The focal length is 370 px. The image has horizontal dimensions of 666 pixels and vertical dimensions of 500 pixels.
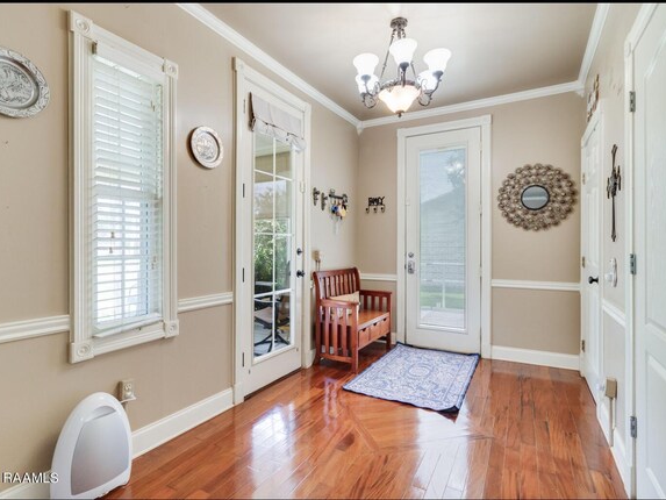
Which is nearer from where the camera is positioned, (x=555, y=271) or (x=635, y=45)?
(x=635, y=45)

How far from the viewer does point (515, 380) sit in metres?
3.14

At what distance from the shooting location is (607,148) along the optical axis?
7.44 feet

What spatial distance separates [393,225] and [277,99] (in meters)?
1.91

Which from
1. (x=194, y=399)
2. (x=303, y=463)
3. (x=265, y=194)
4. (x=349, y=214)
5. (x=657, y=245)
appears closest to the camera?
(x=657, y=245)

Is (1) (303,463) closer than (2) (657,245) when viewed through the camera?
No

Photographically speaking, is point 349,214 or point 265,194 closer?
point 265,194

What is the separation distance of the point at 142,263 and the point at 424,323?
9.93 feet

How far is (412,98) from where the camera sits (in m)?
2.33

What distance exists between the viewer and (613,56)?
7.06ft

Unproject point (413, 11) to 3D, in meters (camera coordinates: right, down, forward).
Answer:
(0.49, -1.46, 2.25)

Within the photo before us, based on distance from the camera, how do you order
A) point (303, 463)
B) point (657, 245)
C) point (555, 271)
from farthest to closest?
1. point (555, 271)
2. point (303, 463)
3. point (657, 245)

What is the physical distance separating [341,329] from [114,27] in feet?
8.89

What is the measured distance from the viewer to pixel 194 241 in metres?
2.32

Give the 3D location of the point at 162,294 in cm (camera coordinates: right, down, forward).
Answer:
(-100, 26, 213)

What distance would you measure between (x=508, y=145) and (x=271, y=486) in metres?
3.55

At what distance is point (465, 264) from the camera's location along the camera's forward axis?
12.7 ft

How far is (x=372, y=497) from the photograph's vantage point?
1.68m

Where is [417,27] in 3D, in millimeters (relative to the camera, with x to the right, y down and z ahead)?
(566, -1489, 2467)

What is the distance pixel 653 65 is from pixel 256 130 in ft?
7.50

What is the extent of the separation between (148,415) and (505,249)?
3.35 m

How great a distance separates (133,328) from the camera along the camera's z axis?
6.42 feet

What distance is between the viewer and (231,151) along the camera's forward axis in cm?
260
